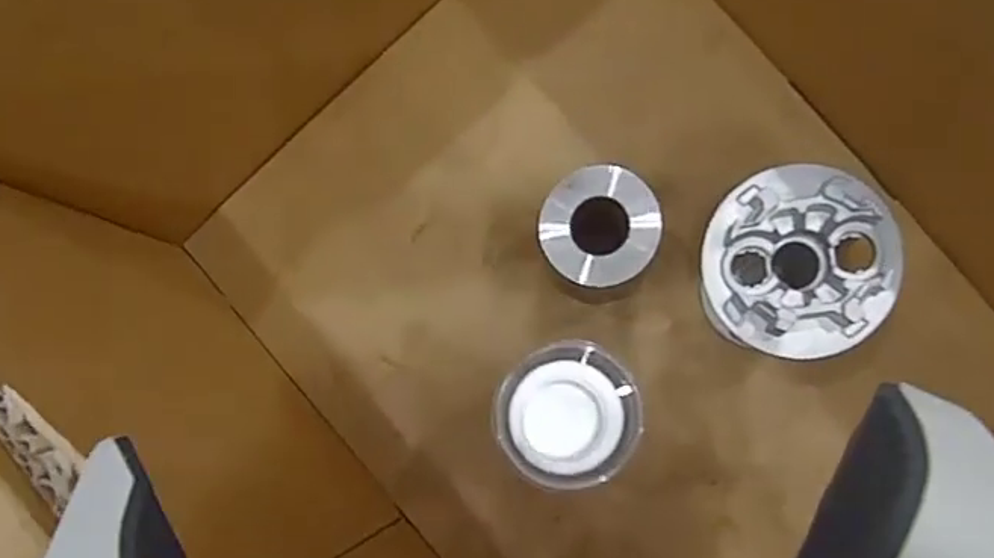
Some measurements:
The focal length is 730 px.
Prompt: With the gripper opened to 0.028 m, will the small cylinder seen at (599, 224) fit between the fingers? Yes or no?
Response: No

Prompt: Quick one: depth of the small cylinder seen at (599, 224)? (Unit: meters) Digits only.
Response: 0.227

